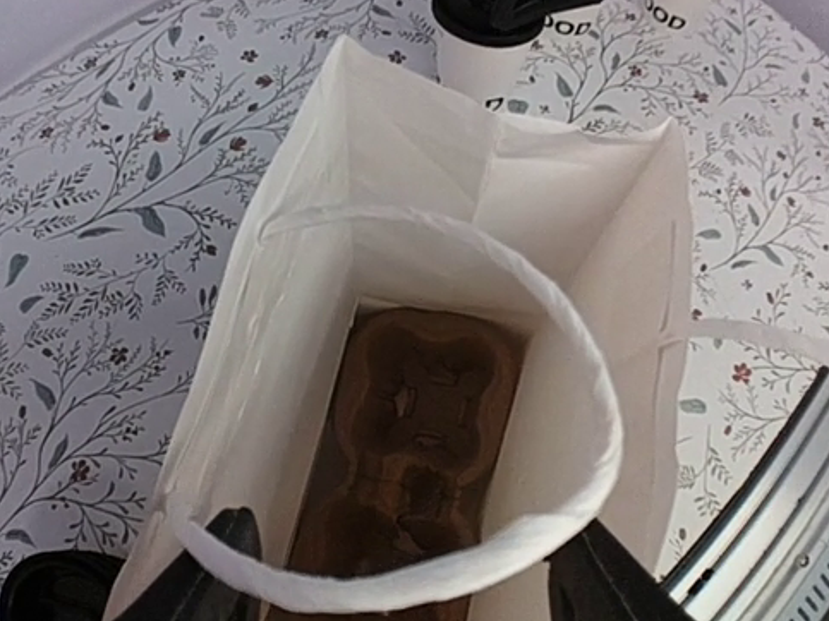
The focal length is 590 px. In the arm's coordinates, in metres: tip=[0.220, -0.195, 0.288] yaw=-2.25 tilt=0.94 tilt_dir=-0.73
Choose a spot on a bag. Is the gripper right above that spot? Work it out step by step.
Bag: at (405, 194)
Going straight down, the gripper lands at: (378, 532)
Gap right in the picture: about 0.005 m
Gap up in the picture: about 0.113 m
Picture right, in the arm's axes = (cos(yaw), sin(yaw)) = (cos(-2.25), sin(-2.25)) = (-0.628, -0.778)
Picture up, in the arm's axes = (-sin(yaw), cos(yaw)) = (0.778, -0.628)
Move = gap right * picture right + gap up * picture up = 0.005 * (-0.628, -0.778) + 0.113 * (0.778, -0.628) = (0.085, -0.075) m
New position = tip + move = (0.220, -0.195) + (0.085, -0.075) = (0.305, -0.270) m
Length of the move = sqrt(0.085^2 + (-0.075)^2) = 0.113 m
Lined up (within 0.02 m)? 0.113 >= 0.02, so no
